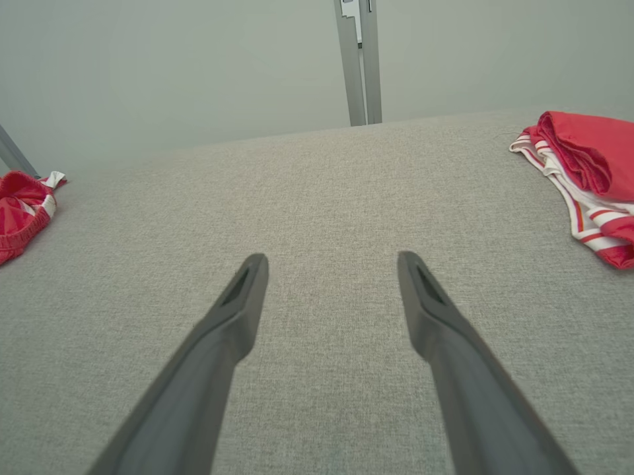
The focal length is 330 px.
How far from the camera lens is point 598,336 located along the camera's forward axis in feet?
0.585

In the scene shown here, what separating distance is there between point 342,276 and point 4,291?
33.2 cm

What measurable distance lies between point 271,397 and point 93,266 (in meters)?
0.228

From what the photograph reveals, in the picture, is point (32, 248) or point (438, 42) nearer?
point (32, 248)

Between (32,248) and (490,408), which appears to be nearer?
(490,408)

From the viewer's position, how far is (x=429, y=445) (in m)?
0.162

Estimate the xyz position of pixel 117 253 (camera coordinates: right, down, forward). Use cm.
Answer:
(-19.2, 1.6, 31.4)

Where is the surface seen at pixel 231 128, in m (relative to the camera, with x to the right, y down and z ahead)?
(-0.213, -0.272, 0.814)

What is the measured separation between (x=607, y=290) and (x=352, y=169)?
0.234 metres

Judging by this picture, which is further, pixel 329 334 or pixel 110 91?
pixel 110 91

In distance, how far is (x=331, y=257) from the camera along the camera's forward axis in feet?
0.834

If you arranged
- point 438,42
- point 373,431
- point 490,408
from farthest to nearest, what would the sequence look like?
point 438,42
point 373,431
point 490,408

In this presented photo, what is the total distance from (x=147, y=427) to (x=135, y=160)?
556 mm

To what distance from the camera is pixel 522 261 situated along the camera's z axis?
221mm

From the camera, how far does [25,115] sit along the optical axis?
0.856 m

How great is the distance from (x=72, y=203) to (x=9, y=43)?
2.166ft

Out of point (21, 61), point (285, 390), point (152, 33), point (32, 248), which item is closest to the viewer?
point (285, 390)

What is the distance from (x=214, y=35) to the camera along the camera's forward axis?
684mm

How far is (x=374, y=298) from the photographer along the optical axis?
22.1cm

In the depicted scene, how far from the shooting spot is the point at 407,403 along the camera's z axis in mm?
176

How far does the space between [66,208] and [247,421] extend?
0.390 meters

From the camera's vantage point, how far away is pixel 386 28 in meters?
0.634

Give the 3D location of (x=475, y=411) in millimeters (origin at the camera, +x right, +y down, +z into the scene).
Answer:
(31, 34, 62)
